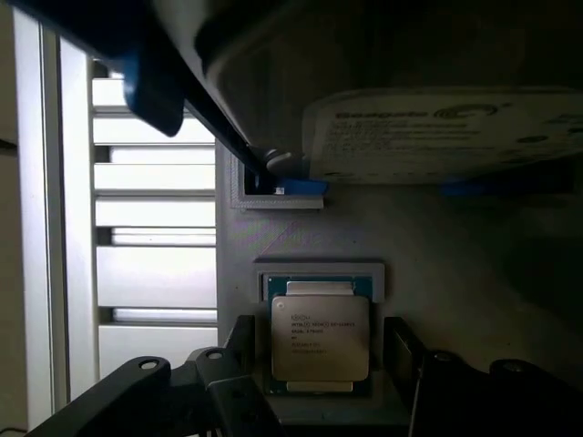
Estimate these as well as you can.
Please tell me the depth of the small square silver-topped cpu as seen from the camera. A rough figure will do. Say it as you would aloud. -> Fifteen centimetres
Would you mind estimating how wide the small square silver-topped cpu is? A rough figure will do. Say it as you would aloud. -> Four centimetres
